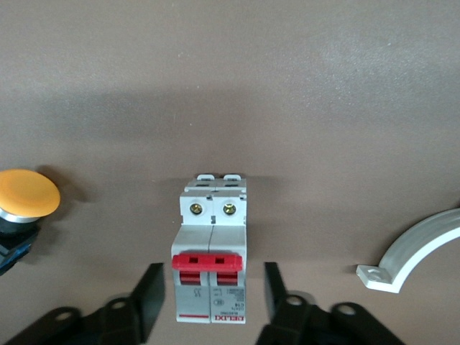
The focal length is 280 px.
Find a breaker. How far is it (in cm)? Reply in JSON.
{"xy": [210, 248], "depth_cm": 13.2}
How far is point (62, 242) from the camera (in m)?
0.21
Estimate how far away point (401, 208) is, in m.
0.19
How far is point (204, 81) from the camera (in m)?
0.17
